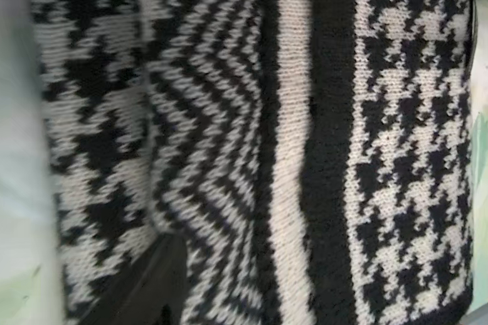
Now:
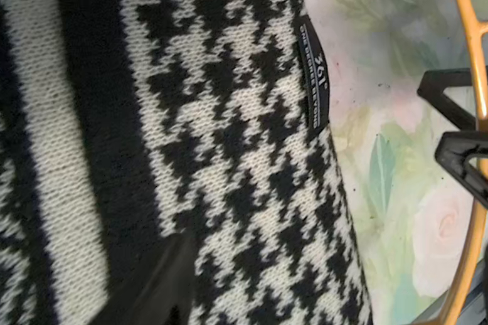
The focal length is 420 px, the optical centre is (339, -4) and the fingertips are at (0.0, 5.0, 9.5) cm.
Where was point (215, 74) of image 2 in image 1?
out of view
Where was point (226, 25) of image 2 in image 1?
out of view
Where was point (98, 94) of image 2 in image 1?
out of view
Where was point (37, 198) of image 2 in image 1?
[276, 45]
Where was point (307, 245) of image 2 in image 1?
[446, 174]
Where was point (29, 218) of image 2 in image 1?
[268, 60]
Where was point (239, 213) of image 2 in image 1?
[406, 121]
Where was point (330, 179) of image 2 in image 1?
[469, 124]
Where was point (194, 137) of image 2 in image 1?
[387, 39]
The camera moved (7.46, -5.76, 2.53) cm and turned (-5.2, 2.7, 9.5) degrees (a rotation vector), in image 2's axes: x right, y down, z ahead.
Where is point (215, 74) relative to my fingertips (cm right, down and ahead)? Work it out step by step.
Match in image 1: out of view, so can't triangulate
Depth ~ 17.9 cm
Right of the camera ~ -5.3 cm
Down from the camera ~ 3.1 cm
From the fingertips = (right, down, depth) - fingertips = (-5.3, 3.1, 17.9) - (0.0, 5.0, 9.5) = (-5.3, -1.9, 8.4) cm
Would closing now pinch that exact spot? no
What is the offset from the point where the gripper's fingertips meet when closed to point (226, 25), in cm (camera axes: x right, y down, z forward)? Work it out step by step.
Match in image 1: out of view, so can't triangulate
Depth ~ 18.0 cm
Right of the camera = (x - centre x) * depth / focal length = (226 - 339) * 18.0 / 420 = -4.8 cm
Down from the camera = (y - centre y) * depth / focal length = (25 - (-4)) * 18.0 / 420 = 1.2 cm
From the fingertips = (right, down, depth) - fingertips = (-4.8, 1.2, 18.0) - (0.0, 5.0, 9.5) = (-4.8, -3.8, 8.5) cm
Would closing now pinch that exact spot? no
